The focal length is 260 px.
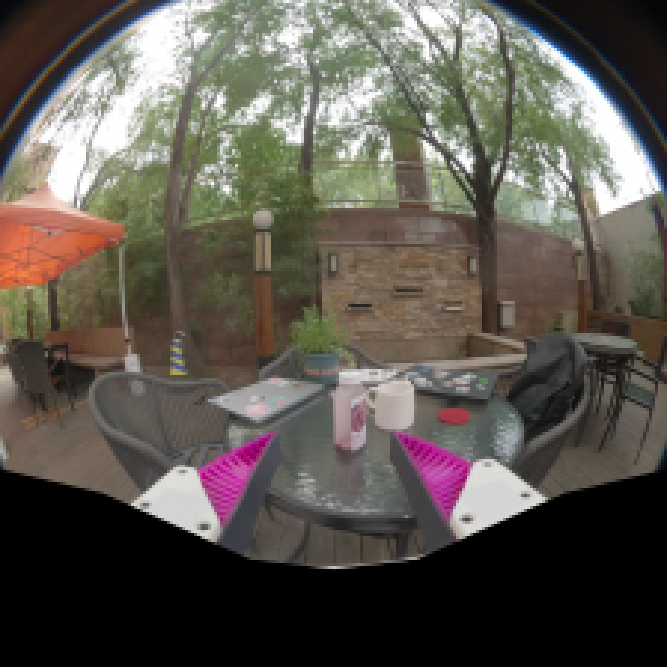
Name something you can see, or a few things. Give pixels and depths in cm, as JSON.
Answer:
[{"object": "white cup", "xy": [394, 406], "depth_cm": 57.3}, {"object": "pink-patterned cup", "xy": [355, 415], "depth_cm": 48.0}, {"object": "brick wall", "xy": [403, 275], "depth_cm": 368.3}]

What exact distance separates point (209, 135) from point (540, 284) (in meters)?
6.062

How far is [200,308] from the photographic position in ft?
10.605

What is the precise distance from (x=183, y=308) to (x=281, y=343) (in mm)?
1498

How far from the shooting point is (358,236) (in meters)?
3.590

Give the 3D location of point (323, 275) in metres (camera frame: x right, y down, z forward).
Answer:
(-0.174, -0.813, 3.681)

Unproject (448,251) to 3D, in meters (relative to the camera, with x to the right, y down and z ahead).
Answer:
(1.744, -1.242, 3.621)

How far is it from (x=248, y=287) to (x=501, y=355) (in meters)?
3.326

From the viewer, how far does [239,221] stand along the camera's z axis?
3045 millimetres

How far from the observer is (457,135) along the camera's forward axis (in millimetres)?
3089

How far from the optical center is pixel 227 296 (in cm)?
314.4

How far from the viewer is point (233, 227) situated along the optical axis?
305.4cm

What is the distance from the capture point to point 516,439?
440 millimetres

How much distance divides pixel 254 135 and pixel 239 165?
553 mm

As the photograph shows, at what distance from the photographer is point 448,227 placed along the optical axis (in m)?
3.564
